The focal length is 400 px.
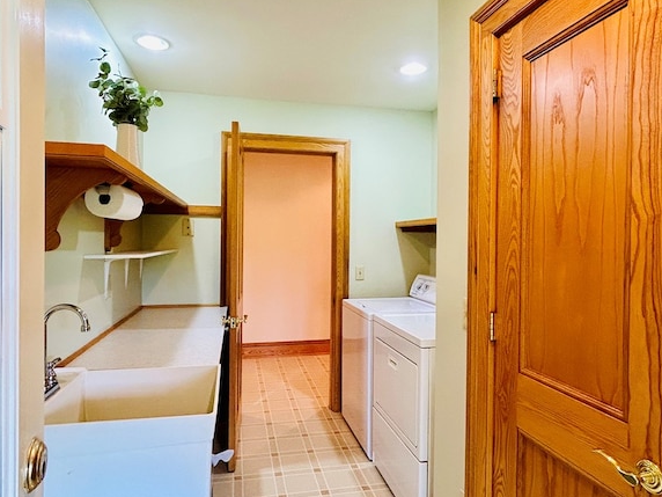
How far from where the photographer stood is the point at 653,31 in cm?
82

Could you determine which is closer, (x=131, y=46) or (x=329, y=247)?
(x=131, y=46)

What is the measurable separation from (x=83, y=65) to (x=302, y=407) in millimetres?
2629

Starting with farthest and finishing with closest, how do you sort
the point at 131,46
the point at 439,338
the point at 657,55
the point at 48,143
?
the point at 131,46 > the point at 439,338 > the point at 48,143 > the point at 657,55

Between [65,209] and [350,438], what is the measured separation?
2205 millimetres

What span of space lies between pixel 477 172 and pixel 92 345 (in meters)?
1.71

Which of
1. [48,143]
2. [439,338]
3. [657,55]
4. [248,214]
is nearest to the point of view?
[657,55]

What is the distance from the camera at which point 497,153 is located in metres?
1.28

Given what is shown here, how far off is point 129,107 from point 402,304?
2.04 meters

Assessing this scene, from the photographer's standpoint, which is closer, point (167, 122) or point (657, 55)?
point (657, 55)

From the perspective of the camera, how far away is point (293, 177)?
14.8ft

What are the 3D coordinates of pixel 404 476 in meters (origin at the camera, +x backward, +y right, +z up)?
(-1.97, 0.36, -1.11)

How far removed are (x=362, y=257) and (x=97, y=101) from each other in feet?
6.44

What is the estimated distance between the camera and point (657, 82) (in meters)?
0.82

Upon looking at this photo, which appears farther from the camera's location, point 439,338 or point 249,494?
point 249,494

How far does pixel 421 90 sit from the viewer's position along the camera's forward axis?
8.90 ft

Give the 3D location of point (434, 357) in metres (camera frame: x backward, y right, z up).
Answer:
(-1.79, 0.46, -0.48)

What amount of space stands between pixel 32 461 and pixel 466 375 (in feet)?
4.06

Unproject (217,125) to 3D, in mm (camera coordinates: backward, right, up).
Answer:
(-2821, -812, 875)

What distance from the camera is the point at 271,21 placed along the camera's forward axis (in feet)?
6.02

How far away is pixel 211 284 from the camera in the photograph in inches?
113

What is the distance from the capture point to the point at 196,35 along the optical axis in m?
1.95

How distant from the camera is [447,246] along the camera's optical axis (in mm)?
1573
